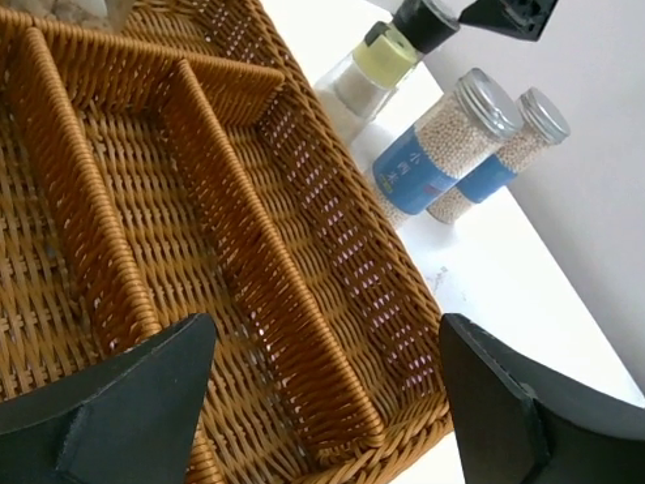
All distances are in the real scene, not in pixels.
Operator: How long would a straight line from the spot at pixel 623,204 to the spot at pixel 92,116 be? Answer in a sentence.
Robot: The distance from the spot at pixel 623,204 to the spot at pixel 92,116 is 66.2 cm.
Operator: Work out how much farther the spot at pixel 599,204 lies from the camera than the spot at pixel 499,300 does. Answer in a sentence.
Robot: Along the viewing axis, the spot at pixel 599,204 lies beyond the spot at pixel 499,300 by 17.3 cm.
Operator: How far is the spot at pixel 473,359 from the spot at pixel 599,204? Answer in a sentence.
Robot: The actual distance between the spot at pixel 473,359 and the spot at pixel 599,204 is close to 69.5 cm.
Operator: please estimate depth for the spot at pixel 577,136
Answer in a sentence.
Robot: Seen from the camera, the spot at pixel 577,136 lies at a depth of 71.6 cm.
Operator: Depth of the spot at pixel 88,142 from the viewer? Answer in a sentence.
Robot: From where the picture was taken, the spot at pixel 88,142 is about 30.7 cm away.
